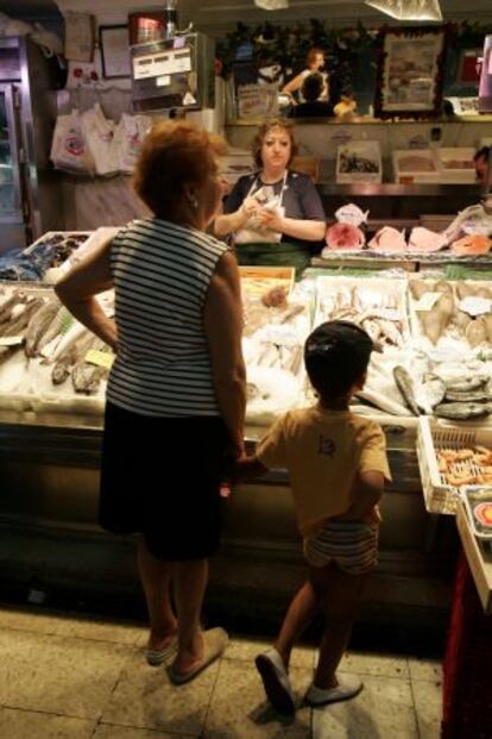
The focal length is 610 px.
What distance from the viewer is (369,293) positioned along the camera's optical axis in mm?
3232

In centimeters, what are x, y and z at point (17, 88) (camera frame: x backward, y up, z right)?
(-547, 254, -207)

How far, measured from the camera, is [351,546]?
1.89 m

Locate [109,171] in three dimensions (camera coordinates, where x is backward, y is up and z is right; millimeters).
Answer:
(-5797, 1890, -1304)

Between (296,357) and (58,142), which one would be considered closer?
(296,357)

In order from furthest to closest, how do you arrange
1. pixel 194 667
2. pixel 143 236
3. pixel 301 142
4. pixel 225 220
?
pixel 301 142
pixel 225 220
pixel 194 667
pixel 143 236

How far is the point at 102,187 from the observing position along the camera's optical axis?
613cm

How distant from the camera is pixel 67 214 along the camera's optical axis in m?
6.32

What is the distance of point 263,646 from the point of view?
2436mm

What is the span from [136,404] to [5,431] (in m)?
0.98

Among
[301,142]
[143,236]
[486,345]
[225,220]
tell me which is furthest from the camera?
[301,142]

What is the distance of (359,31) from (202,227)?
3583mm

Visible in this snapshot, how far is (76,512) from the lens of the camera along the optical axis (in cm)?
286

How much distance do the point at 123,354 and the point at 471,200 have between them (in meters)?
3.89

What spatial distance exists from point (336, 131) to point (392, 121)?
1.56 feet

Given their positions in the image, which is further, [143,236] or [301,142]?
[301,142]

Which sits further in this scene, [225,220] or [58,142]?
[58,142]

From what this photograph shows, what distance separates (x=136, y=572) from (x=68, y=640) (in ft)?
1.22

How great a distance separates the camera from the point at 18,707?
85.3 inches

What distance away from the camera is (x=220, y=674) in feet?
7.54

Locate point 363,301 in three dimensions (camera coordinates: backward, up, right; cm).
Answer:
(-313, 35, 60)

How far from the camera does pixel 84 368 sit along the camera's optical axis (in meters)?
2.57

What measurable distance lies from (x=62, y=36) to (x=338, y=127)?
3135 mm
